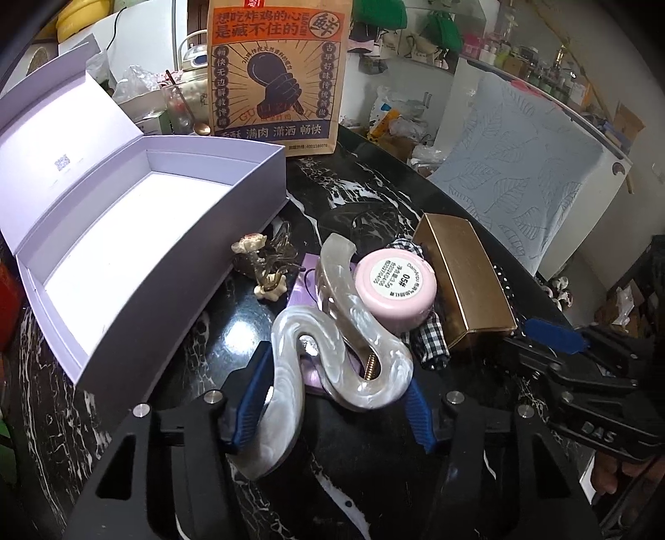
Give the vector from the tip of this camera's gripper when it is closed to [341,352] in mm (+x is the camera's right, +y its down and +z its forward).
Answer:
(4, -7, -35)

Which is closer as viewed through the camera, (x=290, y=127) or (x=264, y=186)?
(x=264, y=186)

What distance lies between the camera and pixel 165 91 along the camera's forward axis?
0.236 m

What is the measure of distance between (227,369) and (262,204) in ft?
0.423

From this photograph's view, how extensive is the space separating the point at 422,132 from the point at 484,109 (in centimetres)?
111.3

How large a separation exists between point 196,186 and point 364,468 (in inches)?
11.60

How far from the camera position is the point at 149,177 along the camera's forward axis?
252 mm

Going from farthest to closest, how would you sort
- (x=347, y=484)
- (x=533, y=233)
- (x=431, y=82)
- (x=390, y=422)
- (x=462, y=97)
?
(x=431, y=82)
(x=462, y=97)
(x=533, y=233)
(x=390, y=422)
(x=347, y=484)

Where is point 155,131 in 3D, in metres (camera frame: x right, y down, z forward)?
(-0.254, -0.215, 0.254)

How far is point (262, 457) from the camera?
0.247 feet

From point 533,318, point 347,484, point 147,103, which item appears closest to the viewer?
point 347,484

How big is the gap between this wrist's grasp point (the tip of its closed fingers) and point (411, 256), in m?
0.071

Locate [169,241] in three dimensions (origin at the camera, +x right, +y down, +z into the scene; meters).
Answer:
(-0.142, -0.035, 0.190)

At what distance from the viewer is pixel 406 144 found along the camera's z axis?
1523 mm

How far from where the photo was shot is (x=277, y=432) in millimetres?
80

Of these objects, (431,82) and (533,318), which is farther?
(431,82)

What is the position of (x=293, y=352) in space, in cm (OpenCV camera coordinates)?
(-1.4, 2.6, 9.2)

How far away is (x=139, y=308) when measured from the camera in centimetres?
10.3

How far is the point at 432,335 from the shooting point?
13.5 centimetres

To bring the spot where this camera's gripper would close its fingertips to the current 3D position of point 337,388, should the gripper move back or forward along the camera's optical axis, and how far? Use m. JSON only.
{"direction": "back", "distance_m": 0.040}

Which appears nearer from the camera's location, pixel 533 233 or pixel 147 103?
pixel 147 103

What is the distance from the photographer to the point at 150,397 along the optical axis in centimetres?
11.8

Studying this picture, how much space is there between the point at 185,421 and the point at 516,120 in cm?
87.1

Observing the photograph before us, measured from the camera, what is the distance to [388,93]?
160.7cm

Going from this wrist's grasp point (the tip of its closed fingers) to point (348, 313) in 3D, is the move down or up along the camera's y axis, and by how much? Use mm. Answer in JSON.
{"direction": "up", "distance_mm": 21}

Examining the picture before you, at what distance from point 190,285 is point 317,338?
94 millimetres

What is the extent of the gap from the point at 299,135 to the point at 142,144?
21.0cm
